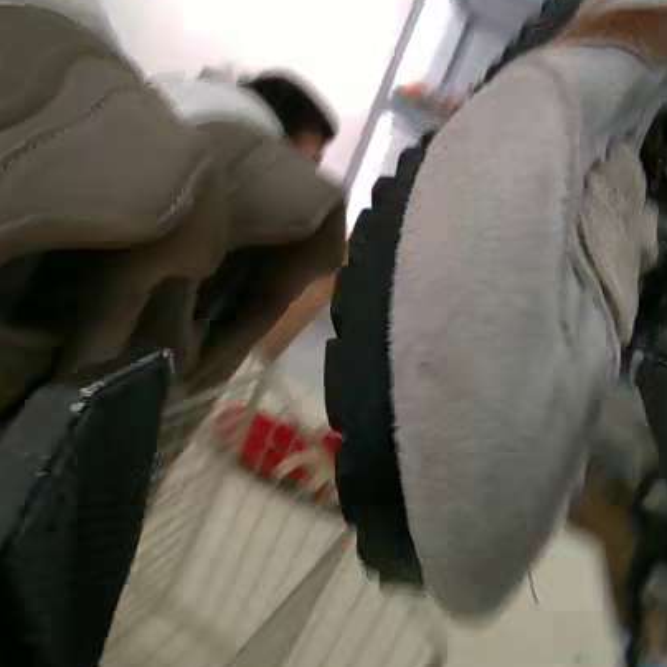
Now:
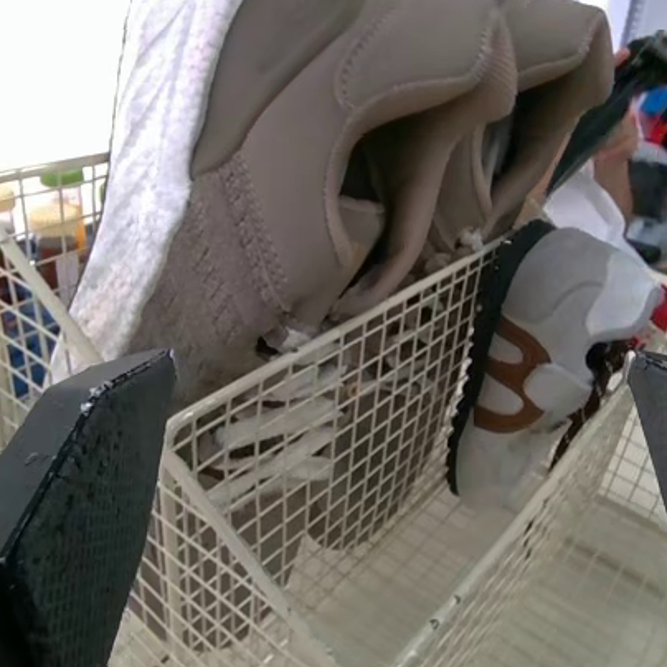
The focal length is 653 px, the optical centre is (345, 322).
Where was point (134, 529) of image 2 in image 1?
on the gripper
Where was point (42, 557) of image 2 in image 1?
on the gripper
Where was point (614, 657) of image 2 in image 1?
out of view
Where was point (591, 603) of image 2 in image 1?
out of view
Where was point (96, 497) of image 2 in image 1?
on the gripper
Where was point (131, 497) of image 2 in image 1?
on the gripper
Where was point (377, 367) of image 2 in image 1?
hidden
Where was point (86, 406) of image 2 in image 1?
on the gripper
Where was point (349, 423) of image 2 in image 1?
out of view
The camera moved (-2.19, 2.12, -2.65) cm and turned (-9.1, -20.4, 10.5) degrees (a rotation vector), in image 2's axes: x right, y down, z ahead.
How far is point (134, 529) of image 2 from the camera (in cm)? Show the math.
Match in image 1: it moves with the camera, so can't triangulate
Estimated depth ≈ 8.2 cm
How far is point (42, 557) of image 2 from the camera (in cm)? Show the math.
Match in image 1: it moves with the camera, so can't triangulate
Estimated depth ≈ 6.0 cm
